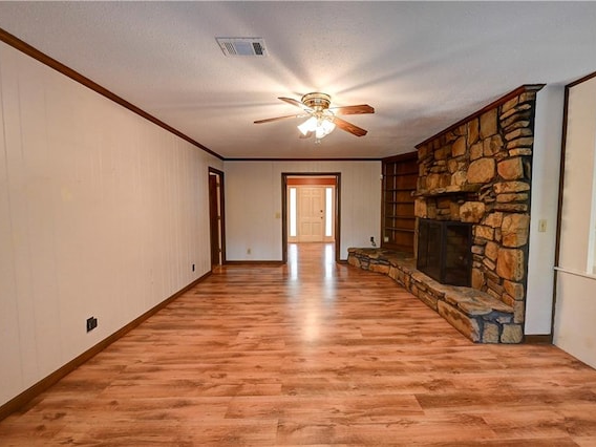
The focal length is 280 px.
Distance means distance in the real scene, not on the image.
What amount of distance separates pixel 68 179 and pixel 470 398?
329cm

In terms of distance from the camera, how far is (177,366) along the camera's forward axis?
2.29 m

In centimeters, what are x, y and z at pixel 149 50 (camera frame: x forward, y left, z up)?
(189, 97, 114)

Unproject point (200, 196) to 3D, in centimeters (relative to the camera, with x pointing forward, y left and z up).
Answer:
(484, 164, 46)

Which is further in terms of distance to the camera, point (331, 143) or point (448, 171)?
point (331, 143)

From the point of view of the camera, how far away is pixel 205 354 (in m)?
2.46

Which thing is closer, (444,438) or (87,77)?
(444,438)

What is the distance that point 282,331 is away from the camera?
9.39ft

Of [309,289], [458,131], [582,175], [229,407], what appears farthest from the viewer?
[309,289]

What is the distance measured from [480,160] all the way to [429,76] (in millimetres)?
1321

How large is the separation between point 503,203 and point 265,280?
11.7ft

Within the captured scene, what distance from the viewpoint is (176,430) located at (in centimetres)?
164

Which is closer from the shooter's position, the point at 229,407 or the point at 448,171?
the point at 229,407

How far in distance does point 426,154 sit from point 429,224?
1.17 meters

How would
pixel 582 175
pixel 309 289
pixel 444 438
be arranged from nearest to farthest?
pixel 444 438 < pixel 582 175 < pixel 309 289

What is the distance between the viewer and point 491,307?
2.53 meters

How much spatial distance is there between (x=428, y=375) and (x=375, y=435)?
77 centimetres

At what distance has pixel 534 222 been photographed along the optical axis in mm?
2416

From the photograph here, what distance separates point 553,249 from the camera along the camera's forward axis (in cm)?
242

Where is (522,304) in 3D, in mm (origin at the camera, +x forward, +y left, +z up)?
(2473, -2089, -756)

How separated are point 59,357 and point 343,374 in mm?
2099

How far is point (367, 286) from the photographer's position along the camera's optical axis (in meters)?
4.31

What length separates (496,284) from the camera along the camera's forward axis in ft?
8.99
